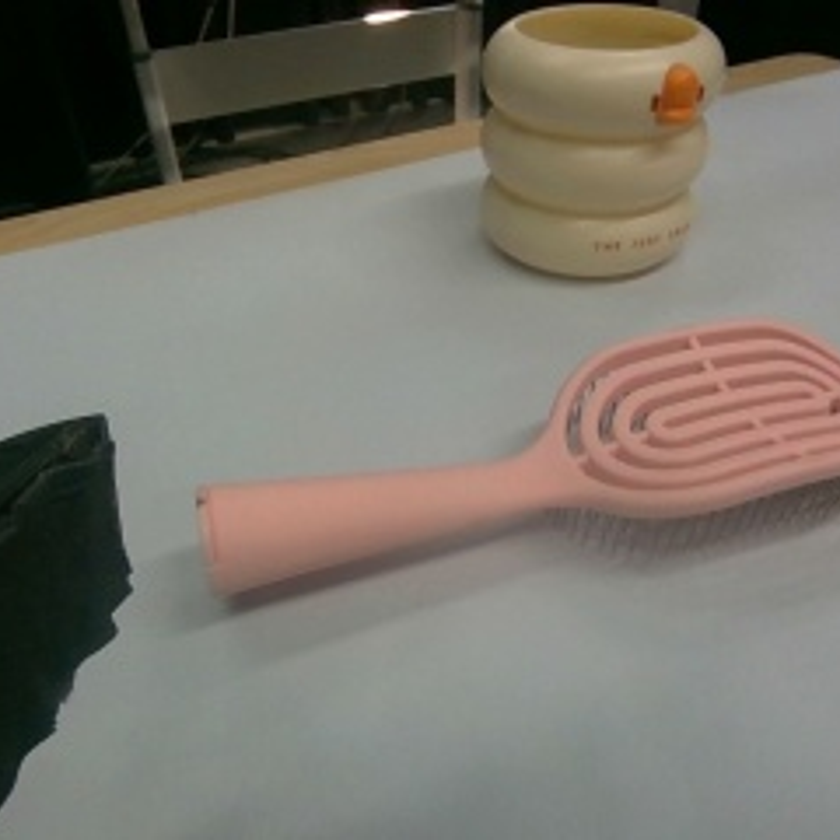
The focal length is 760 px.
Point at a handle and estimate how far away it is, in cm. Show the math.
Pixel: (285, 530)
Endpoints: (206, 542), (552, 493)
Apparent size = √((552 − 206)² + (542 − 493)²) = 349 px
True size ≈ 9.7 cm
Distance from the camera = focal length × true size ÷ apparent size = 760 × 9.7 ÷ 349 = 21.1 cm
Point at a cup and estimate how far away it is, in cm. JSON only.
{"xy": [607, 75], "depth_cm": 29.4}
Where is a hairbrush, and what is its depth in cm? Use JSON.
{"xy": [719, 414], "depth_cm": 23.3}
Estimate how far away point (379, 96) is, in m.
1.99
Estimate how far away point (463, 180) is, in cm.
44.5
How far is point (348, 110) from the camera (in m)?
2.01
